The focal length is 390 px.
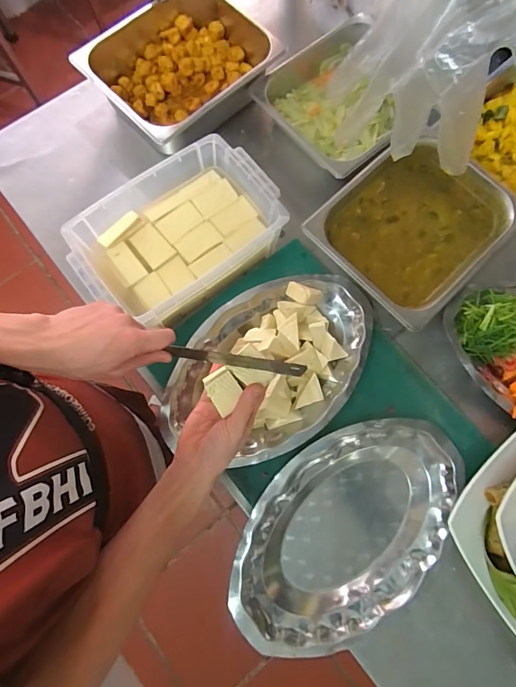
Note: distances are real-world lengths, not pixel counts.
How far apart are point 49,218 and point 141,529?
62.1cm

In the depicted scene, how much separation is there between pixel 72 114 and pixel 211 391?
0.768 meters

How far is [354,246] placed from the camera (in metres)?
0.731

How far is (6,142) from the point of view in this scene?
819mm

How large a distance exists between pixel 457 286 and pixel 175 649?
5.415 feet

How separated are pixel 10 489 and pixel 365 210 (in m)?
0.708

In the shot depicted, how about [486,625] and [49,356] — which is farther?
[486,625]

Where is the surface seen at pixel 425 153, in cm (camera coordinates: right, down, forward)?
(34.6, -39.5, 77.8)

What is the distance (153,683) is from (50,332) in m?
1.698

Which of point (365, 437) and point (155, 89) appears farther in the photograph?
point (155, 89)

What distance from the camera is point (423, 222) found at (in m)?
0.748

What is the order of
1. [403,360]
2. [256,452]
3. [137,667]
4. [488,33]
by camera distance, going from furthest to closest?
[137,667] > [403,360] > [256,452] > [488,33]

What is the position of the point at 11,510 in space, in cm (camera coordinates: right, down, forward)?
(-19.1, 12.9, 30.8)

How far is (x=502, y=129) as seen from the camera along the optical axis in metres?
0.812

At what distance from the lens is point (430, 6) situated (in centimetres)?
33.8

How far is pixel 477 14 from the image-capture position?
320mm

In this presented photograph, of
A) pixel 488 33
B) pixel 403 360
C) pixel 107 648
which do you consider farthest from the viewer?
pixel 403 360

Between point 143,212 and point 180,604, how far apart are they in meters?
1.497

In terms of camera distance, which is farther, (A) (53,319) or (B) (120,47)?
(B) (120,47)

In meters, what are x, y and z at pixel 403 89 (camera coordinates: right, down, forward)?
(0.149, -0.262, 0.381)

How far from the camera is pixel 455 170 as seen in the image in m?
0.424

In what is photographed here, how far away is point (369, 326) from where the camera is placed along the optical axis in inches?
27.09

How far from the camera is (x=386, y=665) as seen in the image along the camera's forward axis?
1.990 feet
